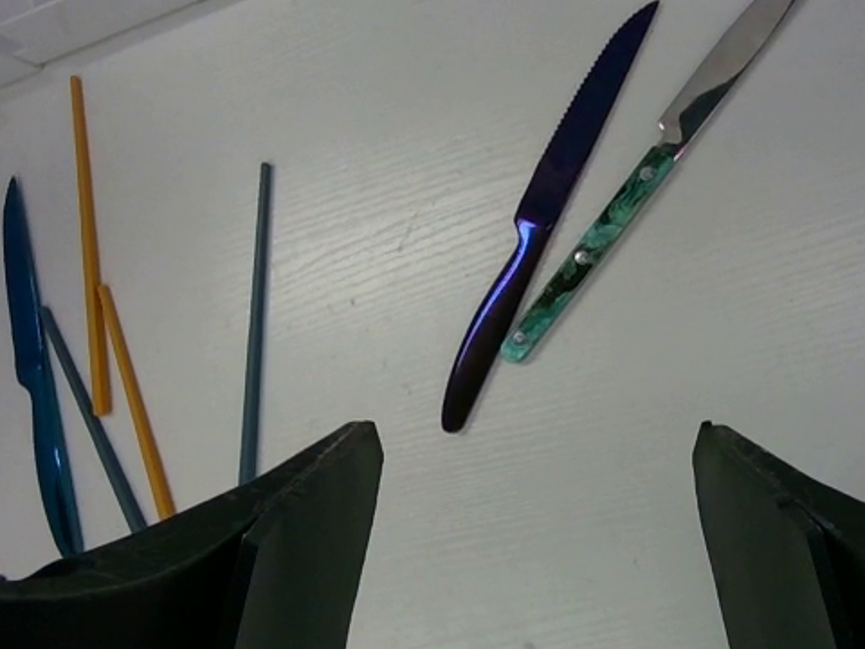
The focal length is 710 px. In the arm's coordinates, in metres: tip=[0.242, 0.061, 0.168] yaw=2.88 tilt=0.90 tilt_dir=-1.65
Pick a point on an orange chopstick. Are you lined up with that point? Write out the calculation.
Orange chopstick: pixel (152, 460)
Spot straight below the gripper: (627, 396)
Error right in the image ≈ -0.247 m
Error up in the image ≈ -0.034 m
Image right, in the arm's axes = (cos(yaw), sin(yaw)) = (cos(2.88), sin(2.88)) = (-0.966, 0.259)
Image up, in the arm's axes = (-sin(yaw), cos(yaw)) = (-0.259, -0.966)
Move = error right · image right + error up · image up = -0.247 · (-0.966, 0.259) + (-0.034) · (-0.259, -0.966) = (0.247, -0.031) m
New position = tip + move = (0.242, 0.061) + (0.247, -0.031) = (0.489, 0.030) m
Distance to move = √(0.247² + (-0.031)²) = 0.249 m
Lined up (within 0.02 m)? 0.249 ≥ 0.02, so no
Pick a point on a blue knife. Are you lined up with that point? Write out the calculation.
Blue knife: pixel (31, 361)
Spot straight below the gripper: (627, 396)
Error right in the image ≈ -0.327 m
Error up in the image ≈ 0.018 m
Image right, in the arm's axes = (cos(yaw), sin(yaw)) = (cos(2.88), sin(2.88)) = (-0.966, 0.259)
Image up, in the arm's axes = (-sin(yaw), cos(yaw)) = (-0.259, -0.966)
Move = error right · image right + error up · image up = -0.327 · (-0.966, 0.259) + 0.018 · (-0.259, -0.966) = (0.311, -0.102) m
New position = tip + move = (0.242, 0.061) + (0.311, -0.102) = (0.553, -0.041) m
Distance to move = √(0.311² + (-0.102)²) = 0.327 m
Lined up (within 0.02 m)? 0.327 ≥ 0.02, so no
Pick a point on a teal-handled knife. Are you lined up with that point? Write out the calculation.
Teal-handled knife: pixel (757, 26)
Spot straight below the gripper: (627, 396)
Error right in the image ≈ 0.059 m
Error up in the image ≈ 0.159 m
Image right, in the arm's axes = (cos(yaw), sin(yaw)) = (cos(2.88), sin(2.88)) = (-0.966, 0.259)
Image up, in the arm's axes = (-sin(yaw), cos(yaw)) = (-0.259, -0.966)
Move = error right · image right + error up · image up = 0.059 · (-0.966, 0.259) + 0.159 · (-0.259, -0.966) = (-0.098, -0.138) m
New position = tip + move = (0.242, 0.061) + (-0.098, -0.138) = (0.144, -0.077) m
Distance to move = √((-0.098)² + (-0.138)²) = 0.169 m
Lined up (within 0.02 m)? 0.169 ≥ 0.02, so no
